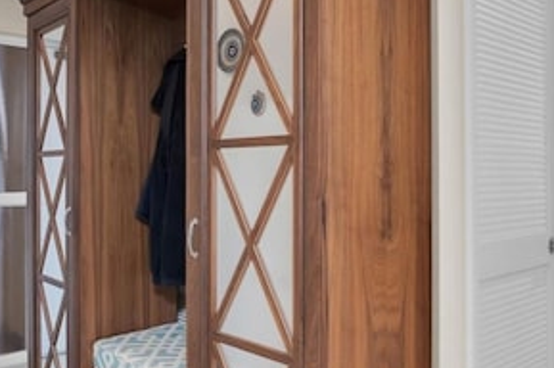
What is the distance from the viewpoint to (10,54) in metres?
4.09

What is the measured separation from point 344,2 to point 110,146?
4.71ft

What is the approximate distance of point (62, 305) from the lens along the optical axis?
2.72m

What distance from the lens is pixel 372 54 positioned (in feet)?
5.39

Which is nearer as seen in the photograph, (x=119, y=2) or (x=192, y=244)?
(x=192, y=244)

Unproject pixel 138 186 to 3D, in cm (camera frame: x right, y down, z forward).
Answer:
(-61, 1, 275)

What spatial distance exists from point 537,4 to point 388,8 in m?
1.15

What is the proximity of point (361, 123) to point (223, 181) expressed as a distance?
0.45 m

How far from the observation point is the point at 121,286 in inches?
107

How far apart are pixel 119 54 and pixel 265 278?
141 centimetres

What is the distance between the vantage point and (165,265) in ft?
8.63

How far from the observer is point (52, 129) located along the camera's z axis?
276 centimetres

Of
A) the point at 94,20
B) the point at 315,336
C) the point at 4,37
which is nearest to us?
the point at 315,336

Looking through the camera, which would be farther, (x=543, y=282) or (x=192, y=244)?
(x=543, y=282)

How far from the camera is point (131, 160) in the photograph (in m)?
2.71

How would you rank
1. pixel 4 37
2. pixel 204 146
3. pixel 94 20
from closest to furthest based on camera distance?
pixel 204 146
pixel 94 20
pixel 4 37

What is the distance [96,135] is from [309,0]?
4.53 ft

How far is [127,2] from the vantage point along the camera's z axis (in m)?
2.68

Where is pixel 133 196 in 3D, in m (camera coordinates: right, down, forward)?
(-0.63, 0.05, 2.73)

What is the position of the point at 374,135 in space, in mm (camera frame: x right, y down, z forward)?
(262, -133, 1655)

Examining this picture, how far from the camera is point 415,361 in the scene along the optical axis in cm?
181

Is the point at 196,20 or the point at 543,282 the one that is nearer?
the point at 196,20

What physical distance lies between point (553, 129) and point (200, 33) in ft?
5.33
